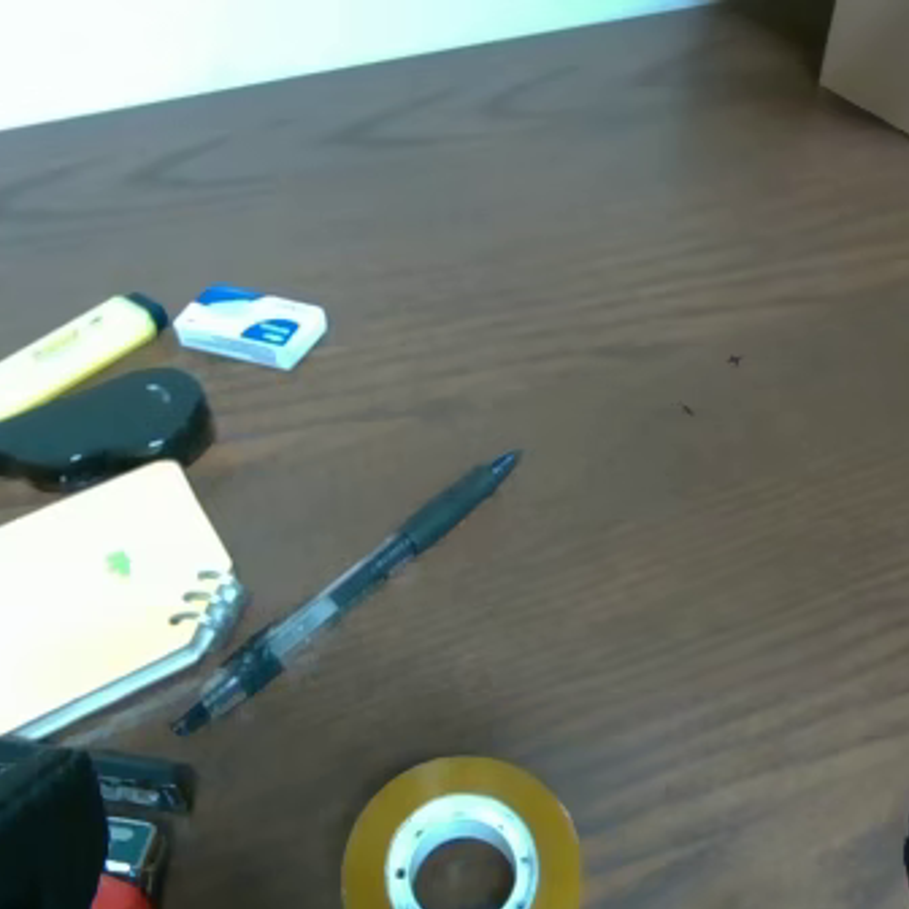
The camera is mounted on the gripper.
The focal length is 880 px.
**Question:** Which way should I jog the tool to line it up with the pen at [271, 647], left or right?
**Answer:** left

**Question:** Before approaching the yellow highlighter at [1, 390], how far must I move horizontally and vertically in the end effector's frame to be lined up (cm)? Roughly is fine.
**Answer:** 19 centimetres left, 4 centimetres down

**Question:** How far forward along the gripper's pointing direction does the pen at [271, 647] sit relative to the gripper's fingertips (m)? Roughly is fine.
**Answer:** 0.14 metres

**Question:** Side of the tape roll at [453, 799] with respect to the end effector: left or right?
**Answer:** left

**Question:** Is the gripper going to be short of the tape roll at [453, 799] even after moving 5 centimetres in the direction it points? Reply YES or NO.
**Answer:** YES

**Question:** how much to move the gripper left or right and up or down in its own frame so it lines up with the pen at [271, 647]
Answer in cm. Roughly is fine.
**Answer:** 7 centimetres left, 8 centimetres down

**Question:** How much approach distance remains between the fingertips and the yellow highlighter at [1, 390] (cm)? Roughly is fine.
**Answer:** 24 centimetres

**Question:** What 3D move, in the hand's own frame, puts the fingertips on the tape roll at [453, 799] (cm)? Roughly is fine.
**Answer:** 1 centimetre left, 9 centimetres down, 9 centimetres forward

